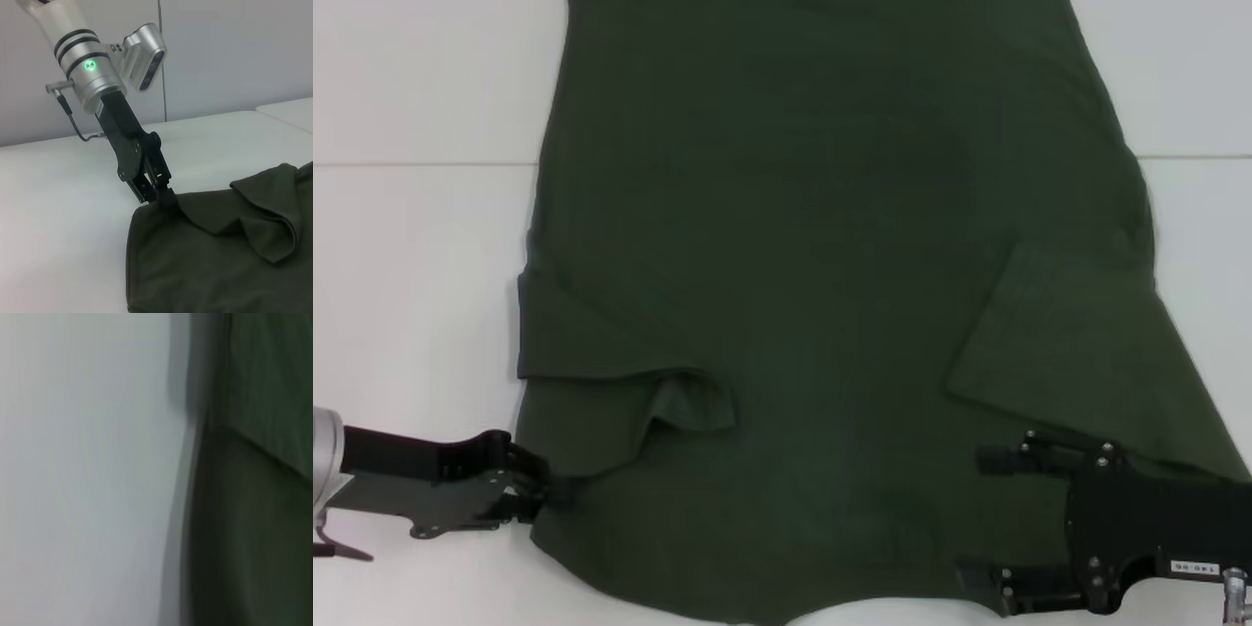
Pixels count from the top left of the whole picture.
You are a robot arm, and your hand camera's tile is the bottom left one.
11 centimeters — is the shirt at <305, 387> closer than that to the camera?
Nope
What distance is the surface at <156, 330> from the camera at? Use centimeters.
18.7 centimeters
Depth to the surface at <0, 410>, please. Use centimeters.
14.4 centimeters
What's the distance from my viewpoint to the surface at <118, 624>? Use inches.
6.4 inches
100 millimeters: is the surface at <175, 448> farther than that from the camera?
Yep
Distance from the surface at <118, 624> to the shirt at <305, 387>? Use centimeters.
12.5 centimeters
